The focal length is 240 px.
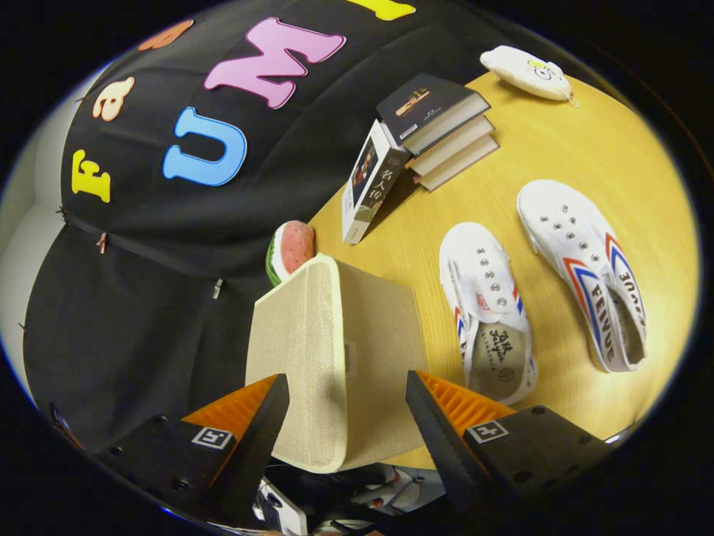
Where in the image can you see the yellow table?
(558,149)

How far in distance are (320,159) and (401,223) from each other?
496 mm

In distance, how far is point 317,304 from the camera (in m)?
0.255

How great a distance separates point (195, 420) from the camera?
0.069 metres

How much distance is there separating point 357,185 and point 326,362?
1.373ft

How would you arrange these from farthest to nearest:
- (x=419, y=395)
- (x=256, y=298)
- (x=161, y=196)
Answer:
1. (x=256, y=298)
2. (x=161, y=196)
3. (x=419, y=395)

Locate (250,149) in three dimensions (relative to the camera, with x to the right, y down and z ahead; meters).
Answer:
(-0.358, -0.471, 0.684)

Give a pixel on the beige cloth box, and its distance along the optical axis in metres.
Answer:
(335, 358), 0.203 metres

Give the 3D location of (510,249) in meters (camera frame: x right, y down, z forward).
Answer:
(0.194, -0.028, 0.265)

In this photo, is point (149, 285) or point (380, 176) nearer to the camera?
point (380, 176)

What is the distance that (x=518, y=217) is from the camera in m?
0.266

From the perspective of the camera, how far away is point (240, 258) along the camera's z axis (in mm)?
1069

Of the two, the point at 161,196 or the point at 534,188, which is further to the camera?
the point at 161,196

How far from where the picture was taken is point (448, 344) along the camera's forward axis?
0.291m

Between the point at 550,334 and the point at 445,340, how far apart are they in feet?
0.470

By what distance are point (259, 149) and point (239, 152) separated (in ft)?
0.242

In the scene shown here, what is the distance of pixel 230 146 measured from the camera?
0.653 m

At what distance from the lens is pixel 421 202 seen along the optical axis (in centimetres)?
43.9

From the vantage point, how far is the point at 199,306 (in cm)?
95.5
